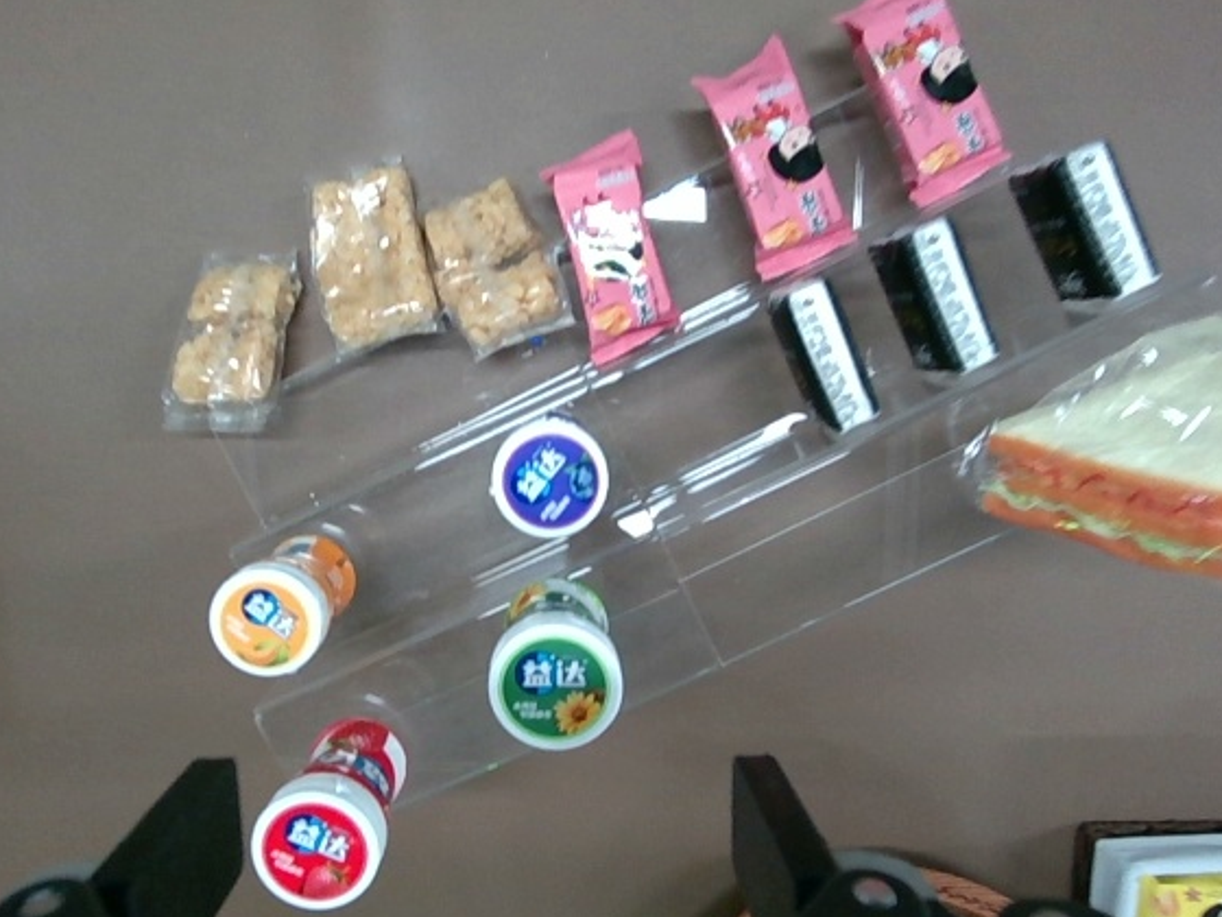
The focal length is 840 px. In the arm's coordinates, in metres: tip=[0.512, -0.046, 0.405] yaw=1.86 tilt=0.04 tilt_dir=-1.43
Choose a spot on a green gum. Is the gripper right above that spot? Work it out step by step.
Green gum: pixel (553, 684)
Going straight down, the gripper lands at: (550, 527)
Offset right in the image ≈ 0.003 m
Offset up in the image ≈ -0.053 m
Image right, in the arm's axes = (cos(yaw), sin(yaw)) = (cos(1.86), sin(1.86)) = (-0.285, 0.958)
Image up, in the arm's axes = (-sin(yaw), cos(yaw)) = (-0.958, -0.285)
Move = offset right · image right + offset up · image up = 0.003 · (-0.285, 0.958) + (-0.053) · (-0.958, -0.285) = (0.050, 0.018) m
Goal = tip + move = (0.512, -0.046) + (0.050, 0.018) = (0.562, -0.028) m
Distance to move = √(0.050² + 0.018²) = 0.053 m
Lined up (within 0.02 m)? 0.053 ≥ 0.02, so no
